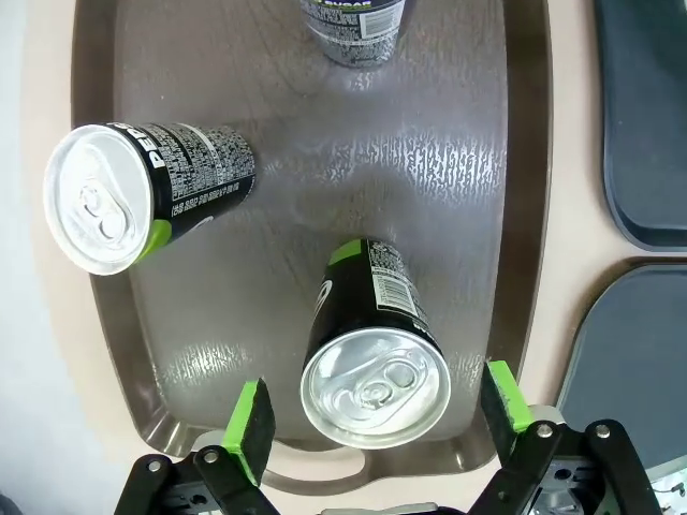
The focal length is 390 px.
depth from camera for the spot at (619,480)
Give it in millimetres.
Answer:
Close to 65 mm.
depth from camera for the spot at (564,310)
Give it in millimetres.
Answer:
Close to 247 mm.
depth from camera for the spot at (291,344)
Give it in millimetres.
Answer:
Close to 260 mm.
